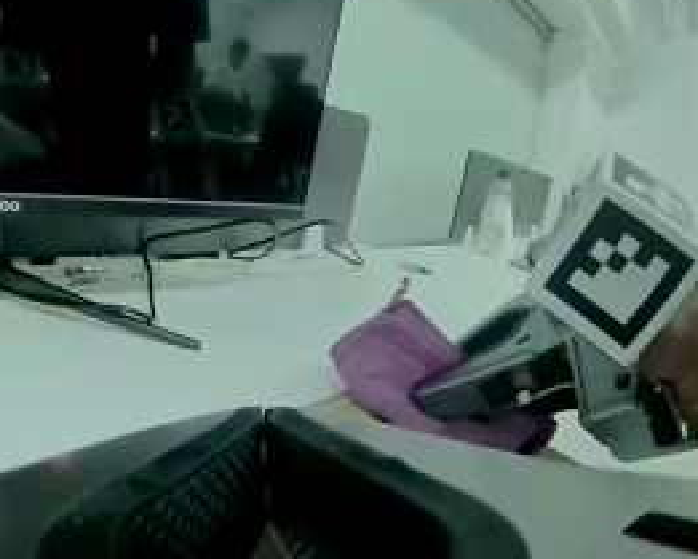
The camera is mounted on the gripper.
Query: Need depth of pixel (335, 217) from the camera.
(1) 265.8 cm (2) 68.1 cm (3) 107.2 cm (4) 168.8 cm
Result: 2
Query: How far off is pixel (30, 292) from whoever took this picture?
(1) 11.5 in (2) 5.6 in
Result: 1
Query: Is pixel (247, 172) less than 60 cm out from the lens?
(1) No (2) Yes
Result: 2
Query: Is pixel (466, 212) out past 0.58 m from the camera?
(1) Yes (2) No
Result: 1
